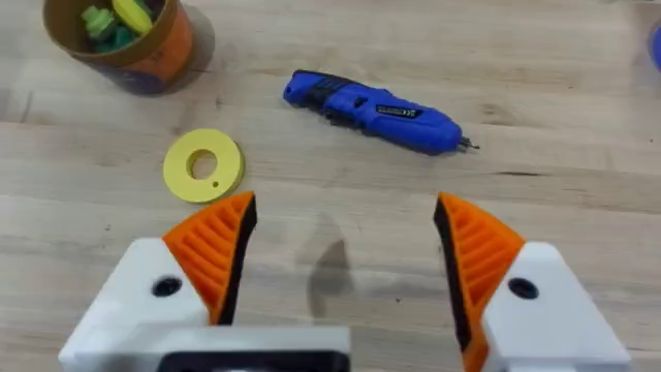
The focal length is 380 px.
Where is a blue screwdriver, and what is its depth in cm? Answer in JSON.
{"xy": [374, 109], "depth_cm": 41.4}
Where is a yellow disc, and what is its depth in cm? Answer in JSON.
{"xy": [202, 163], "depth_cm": 44.8}
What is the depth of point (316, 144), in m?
0.450
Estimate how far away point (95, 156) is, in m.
0.459
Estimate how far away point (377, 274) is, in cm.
40.8
